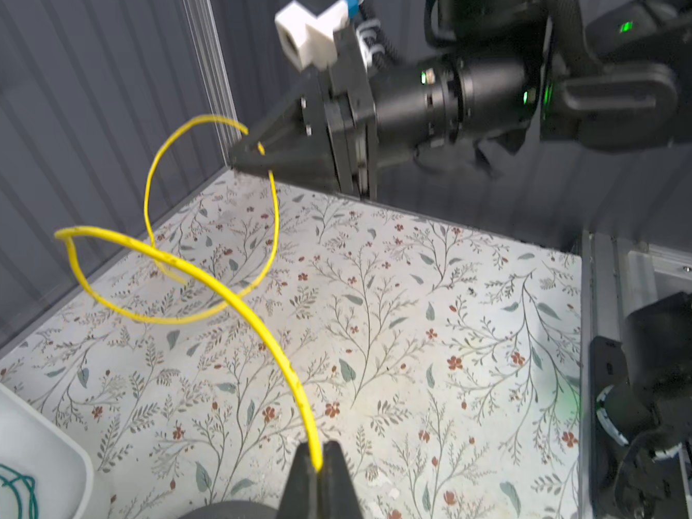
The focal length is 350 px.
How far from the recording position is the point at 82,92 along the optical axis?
1.658ft

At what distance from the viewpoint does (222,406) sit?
0.410 metres

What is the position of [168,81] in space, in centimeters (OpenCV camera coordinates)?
(-34.0, -31.6, 63.7)

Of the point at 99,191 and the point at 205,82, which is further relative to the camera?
the point at 205,82

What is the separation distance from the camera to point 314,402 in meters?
0.415

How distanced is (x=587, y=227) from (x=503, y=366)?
31.2 cm

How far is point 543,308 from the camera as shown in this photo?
19.98 inches

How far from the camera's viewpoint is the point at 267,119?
0.245 meters

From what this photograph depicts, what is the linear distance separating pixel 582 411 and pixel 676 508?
0.094 meters

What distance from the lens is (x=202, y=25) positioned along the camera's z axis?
25.65 inches

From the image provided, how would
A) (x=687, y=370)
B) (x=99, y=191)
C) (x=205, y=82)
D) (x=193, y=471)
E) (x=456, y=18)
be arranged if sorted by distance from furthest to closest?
(x=205, y=82)
(x=99, y=191)
(x=193, y=471)
(x=687, y=370)
(x=456, y=18)

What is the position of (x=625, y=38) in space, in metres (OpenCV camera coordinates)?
(0.139, -0.103, 0.189)

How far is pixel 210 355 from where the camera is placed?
0.457 m

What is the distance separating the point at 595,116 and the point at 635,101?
0.051 ft

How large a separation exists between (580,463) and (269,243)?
0.495 m

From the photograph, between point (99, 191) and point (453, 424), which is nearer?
point (453, 424)

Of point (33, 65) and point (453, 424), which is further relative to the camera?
point (33, 65)

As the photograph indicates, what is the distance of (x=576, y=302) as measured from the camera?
1.688 feet

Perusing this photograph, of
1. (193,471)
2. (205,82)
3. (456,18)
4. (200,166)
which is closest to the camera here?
(456,18)

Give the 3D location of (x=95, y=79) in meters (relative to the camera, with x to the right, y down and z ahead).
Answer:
(-0.397, -0.265, 0.519)

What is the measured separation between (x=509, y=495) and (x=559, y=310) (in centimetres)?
25.1

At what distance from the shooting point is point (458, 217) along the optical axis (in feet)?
2.290

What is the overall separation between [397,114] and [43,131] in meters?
0.541
